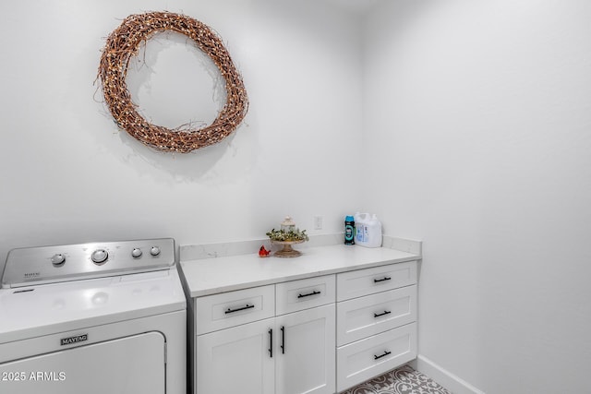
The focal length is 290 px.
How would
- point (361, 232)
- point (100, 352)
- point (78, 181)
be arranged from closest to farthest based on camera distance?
1. point (100, 352)
2. point (78, 181)
3. point (361, 232)

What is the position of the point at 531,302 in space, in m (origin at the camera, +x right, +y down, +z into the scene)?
(1.14, 0.51, 1.42)

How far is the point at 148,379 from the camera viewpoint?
106 cm

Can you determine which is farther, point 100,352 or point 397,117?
point 397,117

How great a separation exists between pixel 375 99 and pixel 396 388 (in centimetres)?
200

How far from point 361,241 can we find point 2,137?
84.1 inches

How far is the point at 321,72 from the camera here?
2236mm

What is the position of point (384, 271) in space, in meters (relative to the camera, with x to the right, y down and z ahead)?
(0.55, 0.46, 1.80)

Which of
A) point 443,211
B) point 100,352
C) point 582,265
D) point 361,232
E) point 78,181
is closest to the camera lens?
point 100,352

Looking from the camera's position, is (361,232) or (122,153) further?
(361,232)

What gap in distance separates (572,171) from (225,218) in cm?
177

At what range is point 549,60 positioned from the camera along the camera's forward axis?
1.35m

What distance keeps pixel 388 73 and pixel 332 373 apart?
6.67ft

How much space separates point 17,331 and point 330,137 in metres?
1.98

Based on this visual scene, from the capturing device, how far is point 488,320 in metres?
1.59

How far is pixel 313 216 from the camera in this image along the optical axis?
2201 millimetres

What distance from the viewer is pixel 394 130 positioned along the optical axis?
2.14 metres

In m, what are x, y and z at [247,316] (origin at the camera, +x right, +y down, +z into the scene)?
(-0.22, 0.55, 1.37)

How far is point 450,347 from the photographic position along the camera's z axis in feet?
5.82

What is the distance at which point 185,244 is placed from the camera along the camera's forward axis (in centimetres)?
176

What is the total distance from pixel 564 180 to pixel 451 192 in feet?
1.74

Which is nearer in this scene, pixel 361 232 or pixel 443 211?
pixel 443 211

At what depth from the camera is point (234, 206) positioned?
1902 millimetres
